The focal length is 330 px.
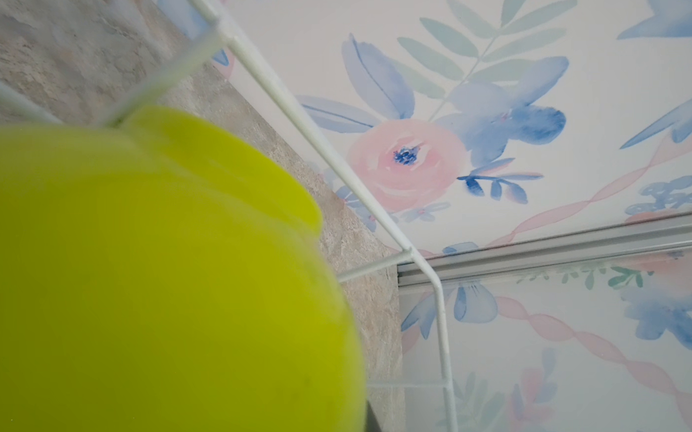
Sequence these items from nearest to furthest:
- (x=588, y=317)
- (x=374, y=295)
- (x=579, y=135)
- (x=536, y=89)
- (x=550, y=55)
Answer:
(x=550, y=55)
(x=536, y=89)
(x=579, y=135)
(x=374, y=295)
(x=588, y=317)

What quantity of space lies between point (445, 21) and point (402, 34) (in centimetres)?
2.8

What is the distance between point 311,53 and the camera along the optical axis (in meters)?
0.246

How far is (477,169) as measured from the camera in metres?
0.363

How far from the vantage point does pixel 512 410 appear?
0.439 m

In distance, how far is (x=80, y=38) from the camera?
0.150 metres

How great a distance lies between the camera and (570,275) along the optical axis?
0.476m

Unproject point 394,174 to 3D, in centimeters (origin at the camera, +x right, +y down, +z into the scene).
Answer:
(5.1, -4.1, 36.6)

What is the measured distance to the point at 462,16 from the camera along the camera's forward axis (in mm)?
229

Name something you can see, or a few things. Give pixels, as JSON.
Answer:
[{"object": "lime-green bowl", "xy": [82, 313]}]

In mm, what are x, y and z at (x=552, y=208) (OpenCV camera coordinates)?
(250, -8, 422)

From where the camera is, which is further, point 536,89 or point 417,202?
point 417,202

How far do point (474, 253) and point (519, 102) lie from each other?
0.271 meters

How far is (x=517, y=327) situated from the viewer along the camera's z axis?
47.7 cm

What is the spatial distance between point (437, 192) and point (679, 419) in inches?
13.46

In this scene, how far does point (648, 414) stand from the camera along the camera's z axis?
15.15 inches

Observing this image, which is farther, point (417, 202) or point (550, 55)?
point (417, 202)

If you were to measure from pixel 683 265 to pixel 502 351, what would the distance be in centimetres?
23.0
